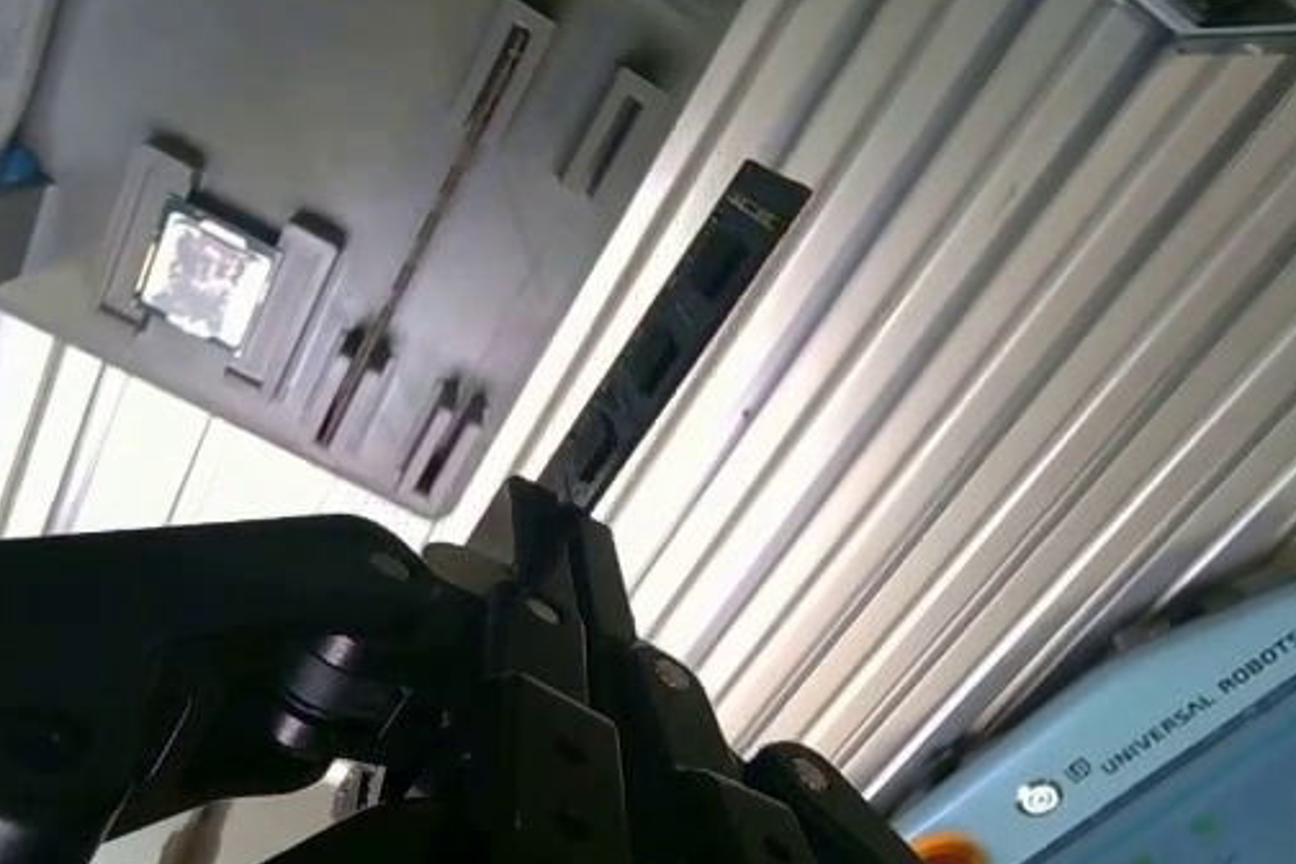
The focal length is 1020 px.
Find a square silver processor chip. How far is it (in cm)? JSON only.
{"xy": [207, 276], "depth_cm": 31.1}
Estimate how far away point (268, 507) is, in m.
0.372
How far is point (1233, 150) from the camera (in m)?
0.308
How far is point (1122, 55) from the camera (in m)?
0.296
